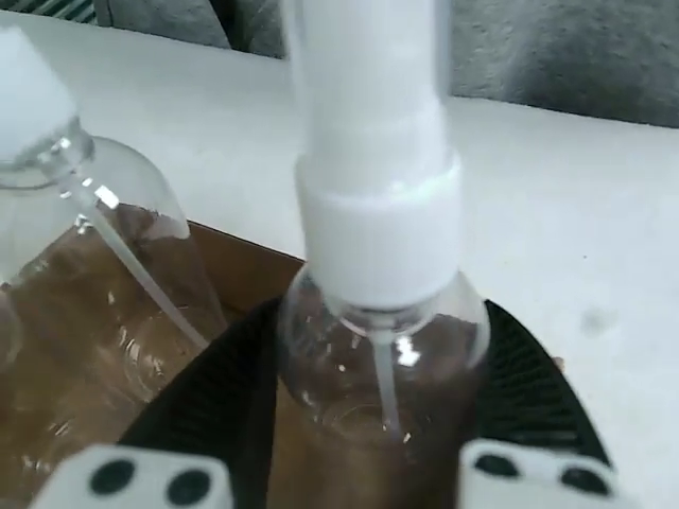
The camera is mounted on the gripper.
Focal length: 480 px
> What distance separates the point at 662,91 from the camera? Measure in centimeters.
Approx. 23.1 centimeters
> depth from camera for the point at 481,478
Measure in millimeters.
Approx. 73 millimeters
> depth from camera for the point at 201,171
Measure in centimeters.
Approx. 22.1 centimeters
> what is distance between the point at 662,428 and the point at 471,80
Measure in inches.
Approx. 7.0 inches
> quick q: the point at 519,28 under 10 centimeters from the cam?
No
